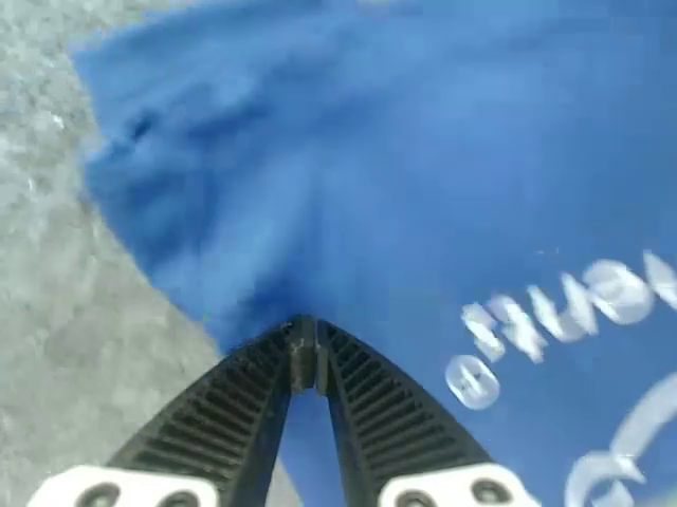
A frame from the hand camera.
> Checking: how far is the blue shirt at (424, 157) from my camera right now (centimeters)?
approximately 12.5 centimeters
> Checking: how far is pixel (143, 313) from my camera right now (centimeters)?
approximately 15.1 centimeters
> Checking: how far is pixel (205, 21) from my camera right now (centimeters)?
approximately 11.5 centimeters
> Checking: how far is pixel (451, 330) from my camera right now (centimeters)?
approximately 14.6 centimeters
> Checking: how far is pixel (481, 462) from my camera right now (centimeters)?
approximately 8.2 centimeters
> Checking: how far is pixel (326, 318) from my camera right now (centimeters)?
approximately 14.1 centimeters
